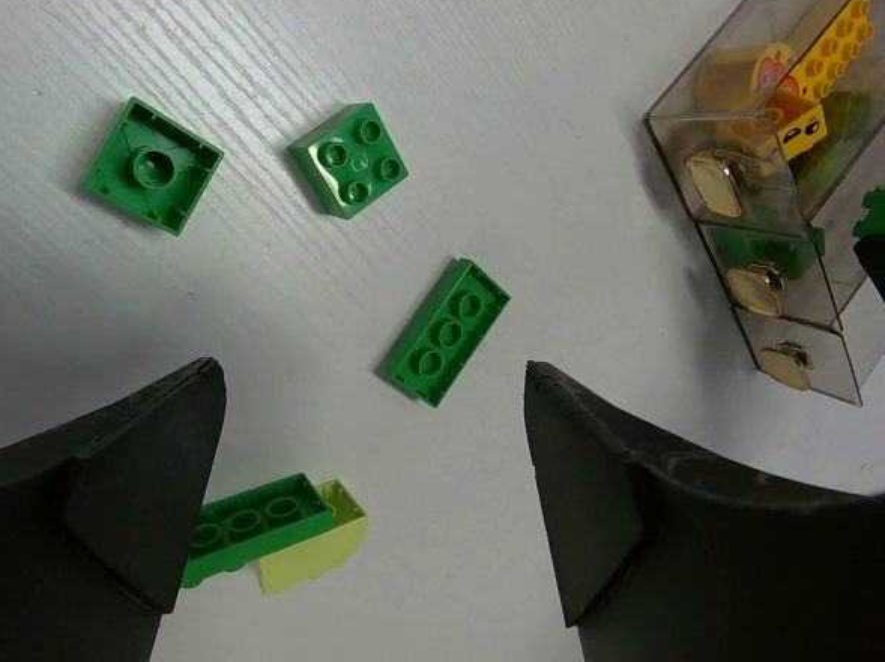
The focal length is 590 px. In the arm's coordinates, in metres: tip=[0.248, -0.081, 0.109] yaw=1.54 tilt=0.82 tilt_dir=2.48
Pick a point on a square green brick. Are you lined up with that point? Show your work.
Square green brick: at (349, 159)
Where the gripper would land if lowered vertically: (248, 296)
Gap right in the picture ≈ 0.034 m
Gap up in the picture ≈ 0.051 m
Picture right, in the arm's axes = (cos(yaw), sin(yaw)) = (cos(1.54), sin(1.54)) = (0.031, 1.000)
Picture up, in the arm's axes = (-sin(yaw), cos(yaw)) = (-1.000, 0.031)
Move = gap right × picture right + gap up × picture up = 0.034 × (0.031, 1.000) + 0.051 × (-1.000, 0.031) = (-0.050, 0.036) m
New position = tip + move = (0.248, -0.081) + (-0.050, 0.036) = (0.198, -0.045) m
Length of the move = √((-0.050)² + 0.036²) = 0.062 m
Lined up (within 0.02 m)? 0.062 ≥ 0.02, so no
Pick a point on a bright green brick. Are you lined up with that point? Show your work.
Bright green brick: at (242, 527)
Where the gripper would land if lowered vertically: (248, 296)
Gap right in the picture ≈ -0.012 m
Gap up in the picture ≈ -0.095 m
Picture right, in the arm's axes = (cos(yaw), sin(yaw)) = (cos(1.54), sin(1.54)) = (0.031, 1.000)
Picture up, in the arm's axes = (-sin(yaw), cos(yaw)) = (-1.000, 0.031)
Move = gap right × picture right + gap up × picture up = -0.012 × (0.031, 1.000) + (-0.095) × (-1.000, 0.031) = (0.095, -0.015) m
New position = tip + move = (0.248, -0.081) + (0.095, -0.015) = (0.343, -0.096) m
Length of the move = √(0.095² + (-0.015)²) = 0.096 m
Lined up (within 0.02 m)? 0.096 ≥ 0.02, so no
